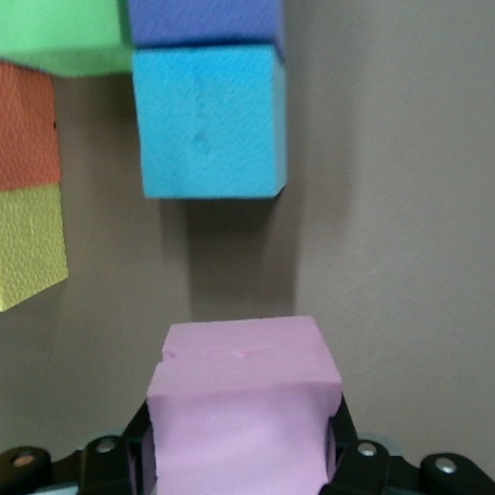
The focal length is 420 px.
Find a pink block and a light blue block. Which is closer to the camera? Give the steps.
Pink block: at (245, 392), depth ≈ 12.8 cm
Light blue block: at (209, 102), depth ≈ 17.3 cm
Depths: 12.8 < 17.3
Closer to the camera: pink block
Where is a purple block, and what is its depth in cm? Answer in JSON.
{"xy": [160, 22], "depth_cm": 16.6}
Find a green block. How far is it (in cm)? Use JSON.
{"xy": [72, 38], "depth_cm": 17.0}
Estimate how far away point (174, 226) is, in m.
0.247
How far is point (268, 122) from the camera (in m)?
0.172
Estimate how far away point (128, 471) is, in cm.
10.3
